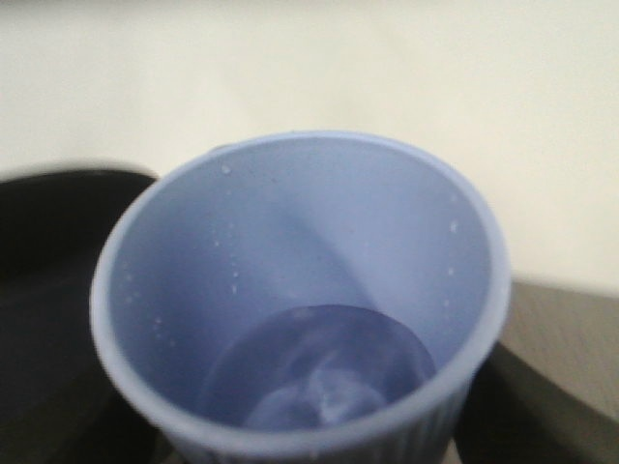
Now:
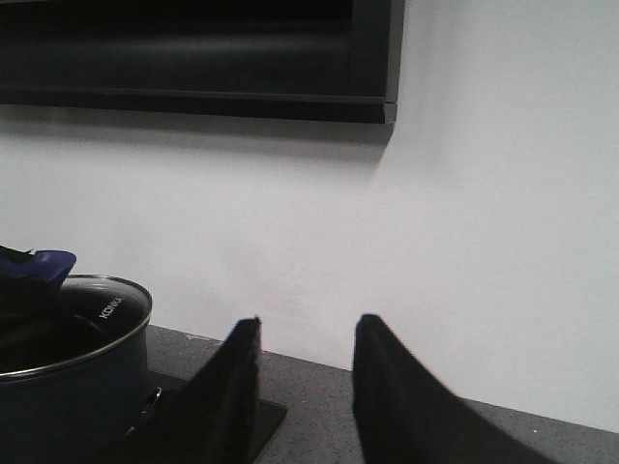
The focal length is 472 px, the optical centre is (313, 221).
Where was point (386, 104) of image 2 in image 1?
out of view
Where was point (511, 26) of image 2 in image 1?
out of view
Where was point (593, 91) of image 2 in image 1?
out of view
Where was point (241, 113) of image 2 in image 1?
out of view
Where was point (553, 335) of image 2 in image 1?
out of view
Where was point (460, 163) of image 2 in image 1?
out of view
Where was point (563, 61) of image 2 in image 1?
out of view
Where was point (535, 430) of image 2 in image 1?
out of view
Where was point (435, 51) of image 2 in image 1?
out of view
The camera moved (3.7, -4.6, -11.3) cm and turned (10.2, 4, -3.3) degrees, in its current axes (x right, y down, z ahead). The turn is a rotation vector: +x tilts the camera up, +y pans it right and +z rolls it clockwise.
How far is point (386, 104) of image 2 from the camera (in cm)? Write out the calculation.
In image 1: out of view, so can't triangulate
Depth by eye ≈ 43.3 cm
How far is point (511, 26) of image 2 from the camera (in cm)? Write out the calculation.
In image 1: out of view, so can't triangulate
Depth by eye ≈ 43.9 cm
